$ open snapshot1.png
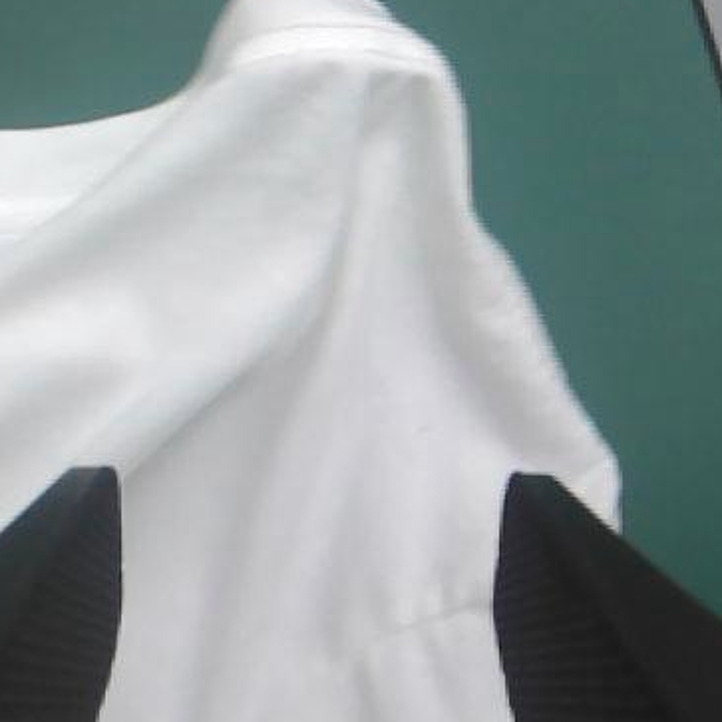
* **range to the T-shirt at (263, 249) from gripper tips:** 0.114 metres
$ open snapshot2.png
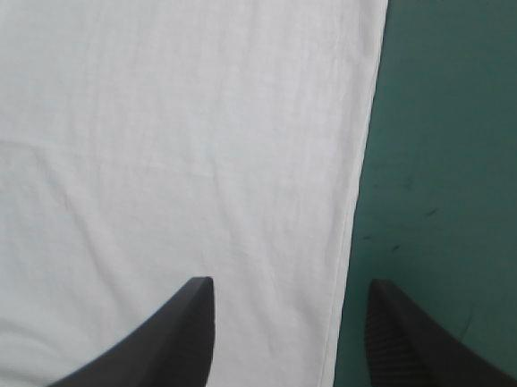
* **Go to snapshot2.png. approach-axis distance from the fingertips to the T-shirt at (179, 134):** 0.220 metres
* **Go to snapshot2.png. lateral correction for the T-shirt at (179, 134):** left 0.081 metres
